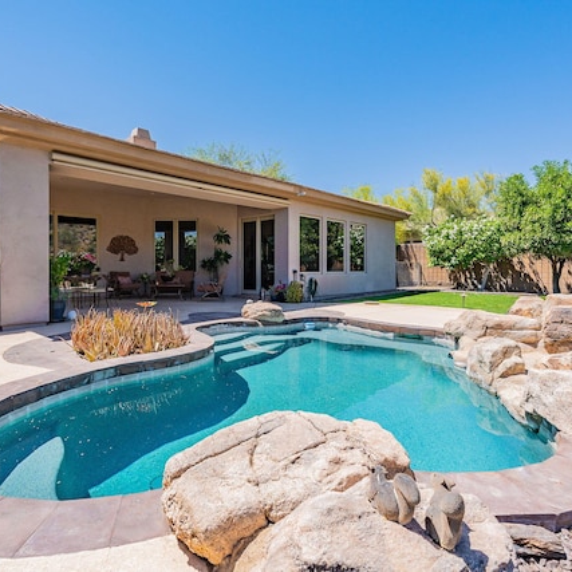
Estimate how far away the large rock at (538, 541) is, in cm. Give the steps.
Opposite edges: (502, 524), (565, 557)
Real size ≈ 33.4 cm
Size in the image = √((565 - 502)² + (557 - 524)²) = 71 px
Focal length ≈ 390 px
Distance from the camera = focal length × real size / size in the image = 390 × 33.4 / 71 = 183.5 cm
